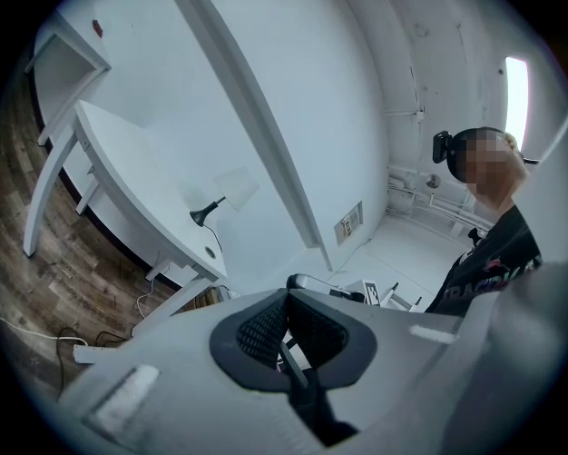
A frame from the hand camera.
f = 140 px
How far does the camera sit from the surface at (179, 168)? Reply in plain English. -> It's roughly 70.5 cm from the lens.
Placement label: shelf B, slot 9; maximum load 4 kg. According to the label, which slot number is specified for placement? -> Slot 9
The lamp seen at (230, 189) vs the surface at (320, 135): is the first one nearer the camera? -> yes
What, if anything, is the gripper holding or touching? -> The gripper does not appear to be clearly holding any object.
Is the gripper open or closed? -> The gripper appears to be open, with a gap visible between its dark jaws.
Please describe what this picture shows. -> A wide-angle, tilted view from a gripper shows a room with white walls, white tables, a lamp, a wood-look floor and a person in a dark shirt wearing a head-mounted device.
